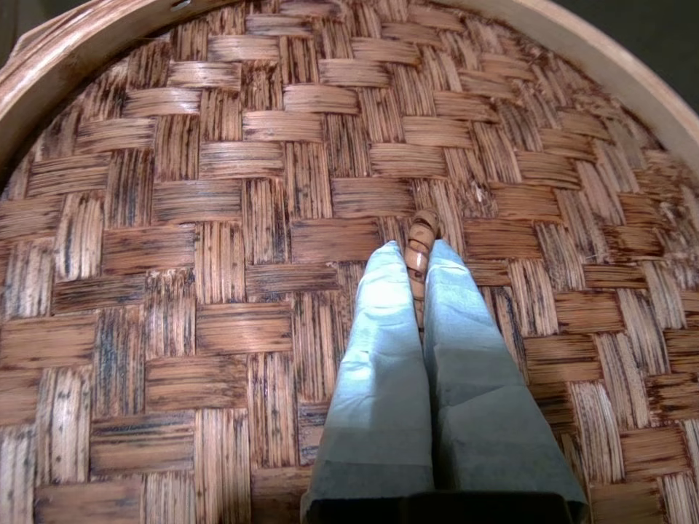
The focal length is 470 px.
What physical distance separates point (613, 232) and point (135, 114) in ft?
0.552

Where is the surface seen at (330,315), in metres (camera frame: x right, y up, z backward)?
(-0.005, -0.016, -0.138)

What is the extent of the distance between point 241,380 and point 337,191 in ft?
0.215

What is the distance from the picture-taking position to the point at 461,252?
146mm

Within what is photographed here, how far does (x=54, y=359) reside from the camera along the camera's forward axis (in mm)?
133

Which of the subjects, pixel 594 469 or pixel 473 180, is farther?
pixel 473 180

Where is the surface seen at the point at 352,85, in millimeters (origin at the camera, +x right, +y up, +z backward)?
(1, 64, -171)

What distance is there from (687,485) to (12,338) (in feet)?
0.645

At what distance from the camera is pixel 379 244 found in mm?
146

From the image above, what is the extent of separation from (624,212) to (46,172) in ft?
0.638

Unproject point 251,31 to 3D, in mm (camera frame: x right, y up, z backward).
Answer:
(-37, 87, -178)

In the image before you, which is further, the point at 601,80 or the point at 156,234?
the point at 601,80

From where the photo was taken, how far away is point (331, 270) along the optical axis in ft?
0.468

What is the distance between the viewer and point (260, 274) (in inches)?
5.60

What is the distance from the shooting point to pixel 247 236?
0.480ft

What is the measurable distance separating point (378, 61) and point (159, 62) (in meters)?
0.079

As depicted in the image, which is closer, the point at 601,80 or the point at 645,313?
the point at 645,313

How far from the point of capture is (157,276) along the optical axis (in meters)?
0.141

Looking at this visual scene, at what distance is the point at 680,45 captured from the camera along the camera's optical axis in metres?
0.340

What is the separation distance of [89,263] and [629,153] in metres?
0.192

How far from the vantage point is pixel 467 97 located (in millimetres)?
173
